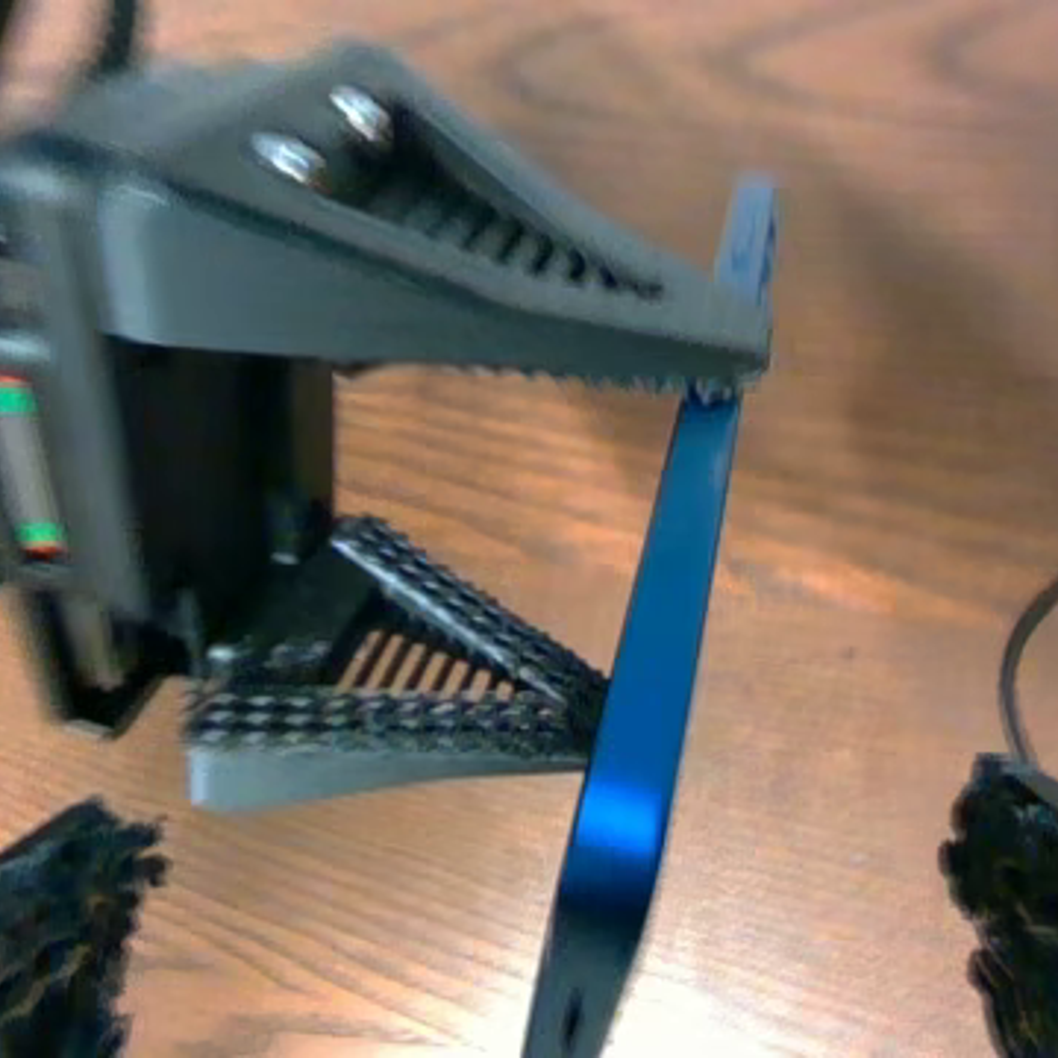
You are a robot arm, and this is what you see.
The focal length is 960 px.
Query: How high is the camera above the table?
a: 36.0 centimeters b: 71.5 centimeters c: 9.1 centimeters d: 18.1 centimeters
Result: a: 36.0 centimeters
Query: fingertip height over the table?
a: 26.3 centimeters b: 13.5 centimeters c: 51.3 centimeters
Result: a: 26.3 centimeters
